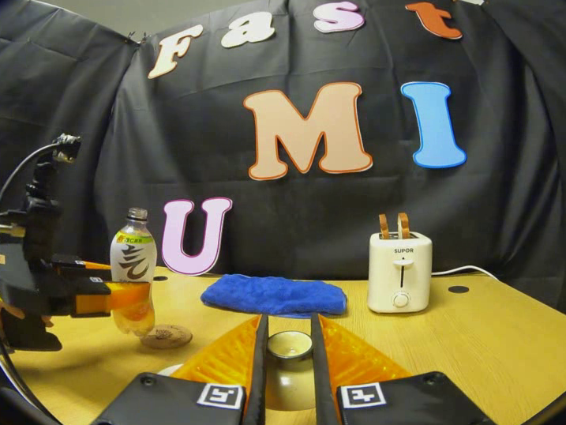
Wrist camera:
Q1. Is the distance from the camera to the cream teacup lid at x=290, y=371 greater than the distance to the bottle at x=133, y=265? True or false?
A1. False.

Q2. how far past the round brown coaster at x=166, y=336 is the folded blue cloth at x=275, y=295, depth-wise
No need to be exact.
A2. 0.18 m.

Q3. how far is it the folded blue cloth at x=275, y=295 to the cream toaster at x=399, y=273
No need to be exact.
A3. 0.27 m.

